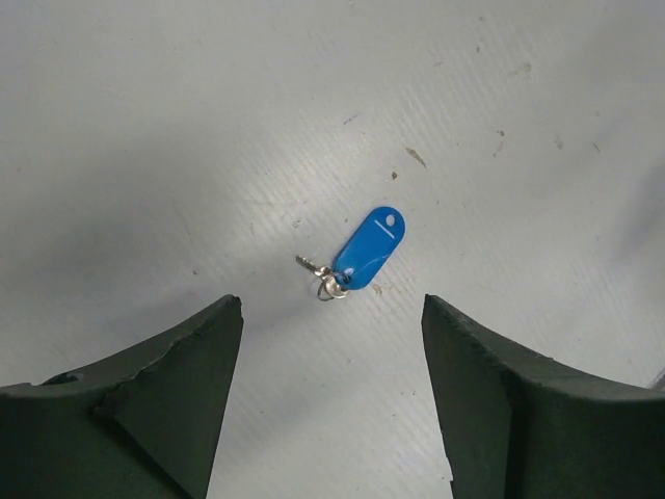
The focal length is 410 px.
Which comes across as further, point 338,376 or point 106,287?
point 338,376

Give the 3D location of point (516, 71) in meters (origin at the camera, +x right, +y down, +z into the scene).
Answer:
(0.105, -0.104, 0.231)

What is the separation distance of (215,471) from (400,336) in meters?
0.114

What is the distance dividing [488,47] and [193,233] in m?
0.187

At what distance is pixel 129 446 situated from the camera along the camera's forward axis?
6.8 centimetres

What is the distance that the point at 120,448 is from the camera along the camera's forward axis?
66mm

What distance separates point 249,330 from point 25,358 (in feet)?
0.303

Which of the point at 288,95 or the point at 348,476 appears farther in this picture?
the point at 348,476

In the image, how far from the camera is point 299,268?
0.657 ft

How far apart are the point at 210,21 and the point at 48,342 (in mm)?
155

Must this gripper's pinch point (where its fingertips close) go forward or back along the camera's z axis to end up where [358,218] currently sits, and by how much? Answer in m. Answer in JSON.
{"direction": "forward", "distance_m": 0.058}

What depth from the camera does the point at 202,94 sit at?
7.11 inches

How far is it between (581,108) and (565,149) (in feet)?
0.091

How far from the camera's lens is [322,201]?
0.661ft

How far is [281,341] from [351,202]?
0.078m

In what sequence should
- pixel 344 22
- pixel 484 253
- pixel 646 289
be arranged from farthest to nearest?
pixel 646 289, pixel 484 253, pixel 344 22

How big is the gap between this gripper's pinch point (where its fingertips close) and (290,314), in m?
0.057

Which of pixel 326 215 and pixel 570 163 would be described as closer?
pixel 326 215

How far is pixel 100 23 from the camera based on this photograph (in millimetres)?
167

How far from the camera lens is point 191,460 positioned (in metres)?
0.098

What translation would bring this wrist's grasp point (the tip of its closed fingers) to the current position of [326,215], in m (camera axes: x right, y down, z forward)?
(-0.003, -0.037, 0.053)

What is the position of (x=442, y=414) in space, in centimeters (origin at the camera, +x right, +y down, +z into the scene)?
(3.3, 4.8, 12.2)

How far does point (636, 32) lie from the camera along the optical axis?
0.256 metres

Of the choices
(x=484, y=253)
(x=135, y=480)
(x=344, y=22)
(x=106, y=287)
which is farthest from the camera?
(x=484, y=253)

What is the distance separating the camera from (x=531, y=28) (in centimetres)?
23.2

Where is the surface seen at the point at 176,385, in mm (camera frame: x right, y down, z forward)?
(-34, 28, 88)

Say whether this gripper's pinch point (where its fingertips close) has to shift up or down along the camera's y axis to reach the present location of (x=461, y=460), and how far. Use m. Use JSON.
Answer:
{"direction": "down", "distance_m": 0.034}
